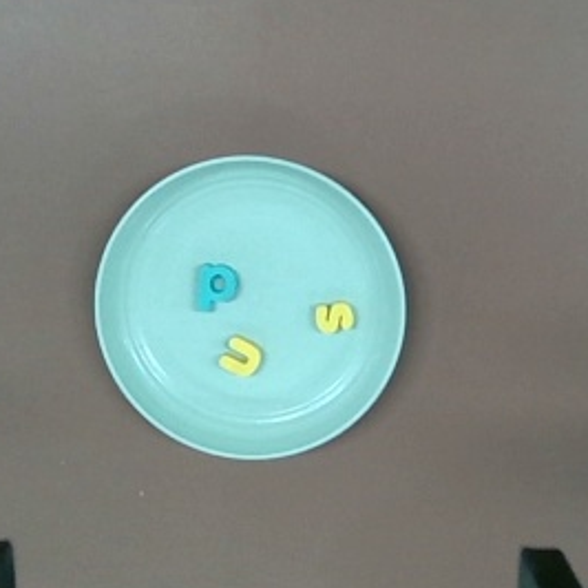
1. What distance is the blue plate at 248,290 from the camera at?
0.563 m
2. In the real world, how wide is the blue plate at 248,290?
0.198 m
